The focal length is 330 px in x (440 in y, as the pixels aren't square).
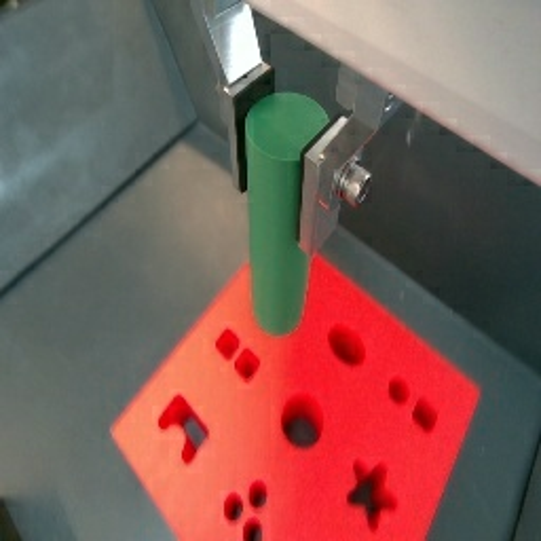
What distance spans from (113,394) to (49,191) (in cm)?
23.2

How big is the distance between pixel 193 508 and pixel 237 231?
25.9 centimetres

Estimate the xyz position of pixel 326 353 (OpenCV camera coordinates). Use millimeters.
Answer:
(57, 58, 305)

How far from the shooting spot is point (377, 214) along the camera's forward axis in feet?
1.251

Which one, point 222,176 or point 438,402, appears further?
point 222,176

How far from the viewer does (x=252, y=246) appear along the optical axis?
6.10 inches

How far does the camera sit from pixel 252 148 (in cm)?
12.0

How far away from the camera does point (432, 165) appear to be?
0.308 meters

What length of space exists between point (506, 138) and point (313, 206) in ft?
0.202

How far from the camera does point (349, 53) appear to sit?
0.250 ft

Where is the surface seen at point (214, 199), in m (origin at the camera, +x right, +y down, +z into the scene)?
(-0.071, -0.075, 0.468)

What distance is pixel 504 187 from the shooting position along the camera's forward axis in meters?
0.274

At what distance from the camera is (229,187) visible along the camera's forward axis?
0.477 m

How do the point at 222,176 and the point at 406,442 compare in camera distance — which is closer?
the point at 406,442

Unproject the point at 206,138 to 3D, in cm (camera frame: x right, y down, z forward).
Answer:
(-9.3, -15.8, 52.6)

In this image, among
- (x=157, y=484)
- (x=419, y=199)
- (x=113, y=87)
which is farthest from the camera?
(x=113, y=87)

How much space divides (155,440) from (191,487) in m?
0.043

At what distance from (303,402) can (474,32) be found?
27.1 centimetres

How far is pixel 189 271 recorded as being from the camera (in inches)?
16.32

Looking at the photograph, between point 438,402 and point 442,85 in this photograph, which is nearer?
point 442,85

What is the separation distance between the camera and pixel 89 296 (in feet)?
1.316

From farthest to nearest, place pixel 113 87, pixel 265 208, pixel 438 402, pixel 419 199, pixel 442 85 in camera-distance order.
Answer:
pixel 113 87 → pixel 419 199 → pixel 438 402 → pixel 265 208 → pixel 442 85

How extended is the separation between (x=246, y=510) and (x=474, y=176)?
0.283 m
